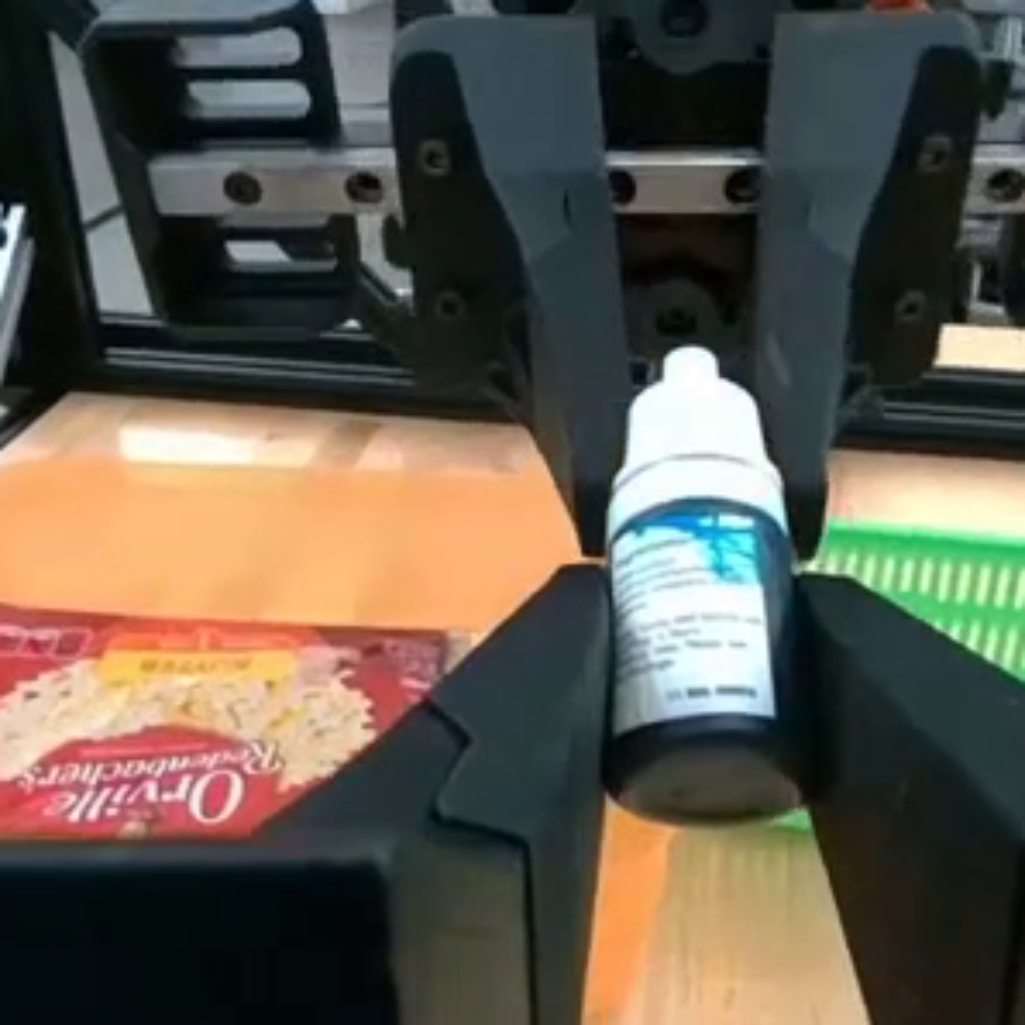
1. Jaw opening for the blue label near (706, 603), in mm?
13mm.
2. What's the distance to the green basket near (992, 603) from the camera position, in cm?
41.4cm.
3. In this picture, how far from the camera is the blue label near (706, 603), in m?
0.092m.
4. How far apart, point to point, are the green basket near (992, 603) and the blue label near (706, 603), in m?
0.356m.
